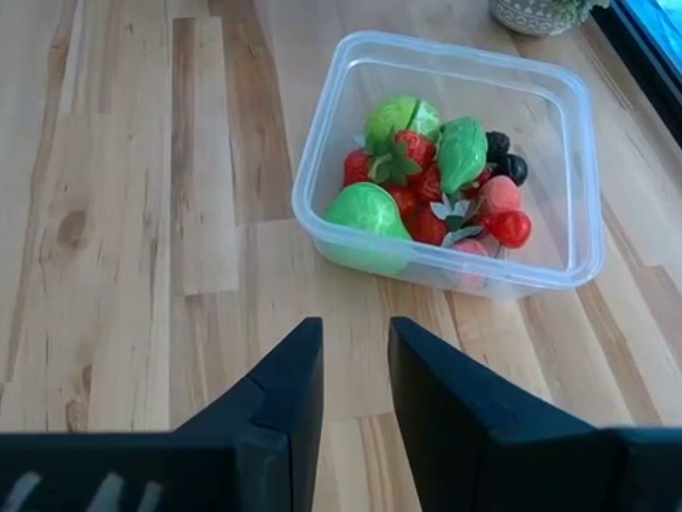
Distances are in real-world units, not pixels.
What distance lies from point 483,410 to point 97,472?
0.049 m

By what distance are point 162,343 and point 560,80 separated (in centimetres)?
31.5

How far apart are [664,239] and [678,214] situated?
3.0 cm

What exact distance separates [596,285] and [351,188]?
17.9cm

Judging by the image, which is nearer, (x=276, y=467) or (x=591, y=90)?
(x=276, y=467)

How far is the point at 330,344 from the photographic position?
278 millimetres

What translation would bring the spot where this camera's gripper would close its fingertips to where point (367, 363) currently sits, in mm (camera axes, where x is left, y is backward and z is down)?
(-11, -165, 44)

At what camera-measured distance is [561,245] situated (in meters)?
0.332

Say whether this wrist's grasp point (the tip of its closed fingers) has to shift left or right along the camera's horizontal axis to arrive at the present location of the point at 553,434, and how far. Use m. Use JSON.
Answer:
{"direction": "right", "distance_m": 0.022}

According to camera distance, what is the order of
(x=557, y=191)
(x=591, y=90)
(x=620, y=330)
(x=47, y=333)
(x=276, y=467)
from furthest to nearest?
1. (x=591, y=90)
2. (x=557, y=191)
3. (x=620, y=330)
4. (x=47, y=333)
5. (x=276, y=467)

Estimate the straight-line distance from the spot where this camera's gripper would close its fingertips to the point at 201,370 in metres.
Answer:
0.179

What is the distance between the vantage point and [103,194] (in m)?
0.307

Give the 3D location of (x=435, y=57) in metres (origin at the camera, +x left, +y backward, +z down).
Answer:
(-0.067, -0.334, -0.141)

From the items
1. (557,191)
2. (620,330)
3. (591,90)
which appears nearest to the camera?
(620,330)

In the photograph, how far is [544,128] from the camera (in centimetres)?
38.3

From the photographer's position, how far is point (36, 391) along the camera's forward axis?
243 millimetres

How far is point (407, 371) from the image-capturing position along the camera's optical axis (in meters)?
0.090

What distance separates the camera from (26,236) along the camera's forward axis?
28.5cm

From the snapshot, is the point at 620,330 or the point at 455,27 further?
the point at 455,27

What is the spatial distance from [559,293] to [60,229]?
0.330 m

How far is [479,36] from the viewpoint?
0.430 m

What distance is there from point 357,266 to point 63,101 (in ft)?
0.847

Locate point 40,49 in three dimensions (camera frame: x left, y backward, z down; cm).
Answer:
(24.6, -36.2, -16.9)

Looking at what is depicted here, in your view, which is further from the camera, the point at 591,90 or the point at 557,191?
the point at 591,90

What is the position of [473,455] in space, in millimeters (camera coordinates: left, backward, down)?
(-18, -63, 27)

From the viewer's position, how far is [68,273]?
0.909ft

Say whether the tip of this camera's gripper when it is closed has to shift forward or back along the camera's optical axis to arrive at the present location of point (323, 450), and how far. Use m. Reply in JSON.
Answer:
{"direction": "forward", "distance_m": 0.140}
